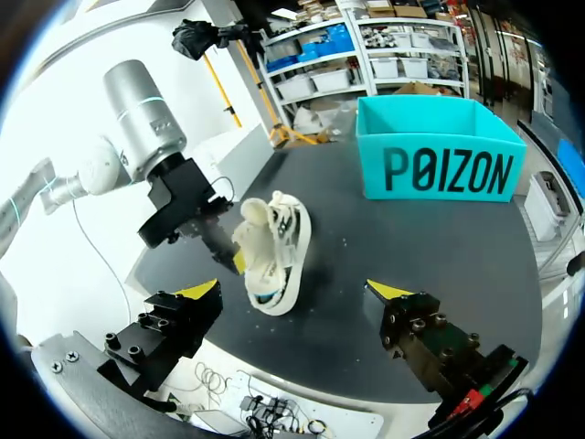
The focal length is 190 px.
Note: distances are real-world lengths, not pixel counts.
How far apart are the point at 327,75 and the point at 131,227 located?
2346 mm

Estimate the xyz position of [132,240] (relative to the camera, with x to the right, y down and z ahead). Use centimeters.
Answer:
(-123.0, 17.6, 108.0)

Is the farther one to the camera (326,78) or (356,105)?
(356,105)

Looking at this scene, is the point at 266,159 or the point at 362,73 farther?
the point at 362,73

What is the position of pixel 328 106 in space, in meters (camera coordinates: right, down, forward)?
(0.449, -1.438, 2.206)

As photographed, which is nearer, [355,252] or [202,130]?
[355,252]

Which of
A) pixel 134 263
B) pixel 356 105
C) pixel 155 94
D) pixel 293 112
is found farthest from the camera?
pixel 293 112

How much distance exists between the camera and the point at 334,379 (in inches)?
7.81

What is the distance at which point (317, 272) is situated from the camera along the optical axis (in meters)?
0.334

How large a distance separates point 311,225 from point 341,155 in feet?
0.936

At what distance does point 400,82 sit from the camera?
1.460 m

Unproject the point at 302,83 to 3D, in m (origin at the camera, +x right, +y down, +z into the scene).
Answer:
(0.092, -1.544, 1.862)

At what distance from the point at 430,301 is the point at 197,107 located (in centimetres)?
210.8

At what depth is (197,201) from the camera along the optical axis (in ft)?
0.707

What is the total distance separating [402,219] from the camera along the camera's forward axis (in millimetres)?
340

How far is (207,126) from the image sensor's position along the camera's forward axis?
5.519 ft

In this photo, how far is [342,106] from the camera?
209.2 centimetres

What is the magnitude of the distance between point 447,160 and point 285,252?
13.47 inches

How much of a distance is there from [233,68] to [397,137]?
2281mm

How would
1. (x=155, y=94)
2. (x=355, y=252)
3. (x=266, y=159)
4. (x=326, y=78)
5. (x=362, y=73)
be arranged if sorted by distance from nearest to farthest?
(x=155, y=94)
(x=355, y=252)
(x=266, y=159)
(x=362, y=73)
(x=326, y=78)

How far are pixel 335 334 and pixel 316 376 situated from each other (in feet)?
0.240

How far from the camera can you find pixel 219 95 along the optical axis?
1.689 metres

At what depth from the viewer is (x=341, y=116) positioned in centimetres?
184.9
